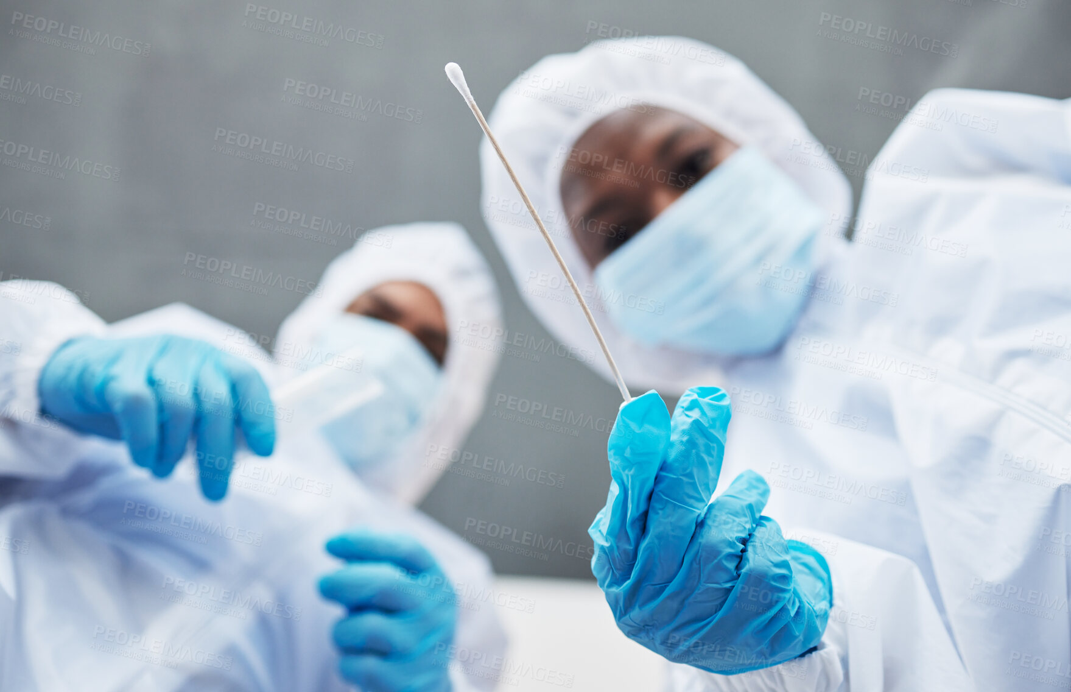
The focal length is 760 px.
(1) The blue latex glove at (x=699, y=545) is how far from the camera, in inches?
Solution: 11
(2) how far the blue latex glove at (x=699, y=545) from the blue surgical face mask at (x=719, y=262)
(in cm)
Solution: 17
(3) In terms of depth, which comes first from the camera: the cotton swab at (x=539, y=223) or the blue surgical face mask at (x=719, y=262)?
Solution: cotton swab
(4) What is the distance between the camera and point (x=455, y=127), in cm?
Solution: 60
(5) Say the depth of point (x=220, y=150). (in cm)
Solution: 57
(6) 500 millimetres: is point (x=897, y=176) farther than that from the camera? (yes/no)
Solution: No
